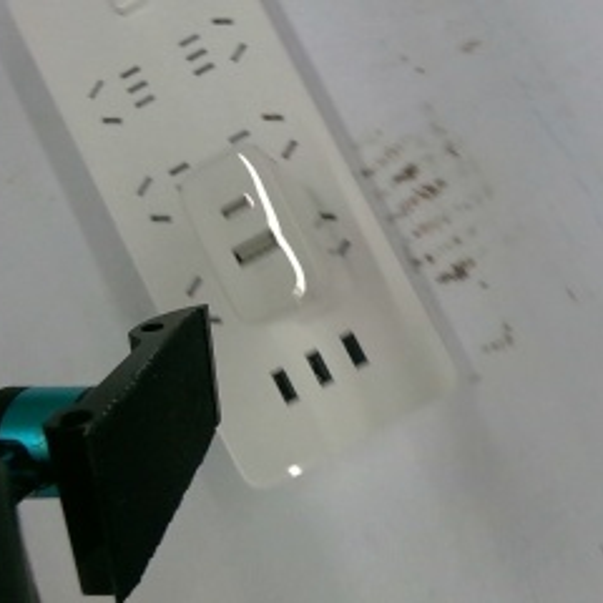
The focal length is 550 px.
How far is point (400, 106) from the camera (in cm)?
22.8
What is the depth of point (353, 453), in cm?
22.1
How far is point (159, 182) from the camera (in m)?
0.20
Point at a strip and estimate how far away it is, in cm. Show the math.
Pixel: (167, 101)
Edges: (130, 250), (334, 148)
Span in pixels = √((334 − 130)² + (250 − 148)²) = 228 px
Physical span ≈ 8.4 cm
Distance = focal length × physical span ÷ span in pixels = 550 × 8.4 ÷ 228 = 20.3 cm
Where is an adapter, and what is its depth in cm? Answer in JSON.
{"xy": [252, 237], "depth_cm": 19.8}
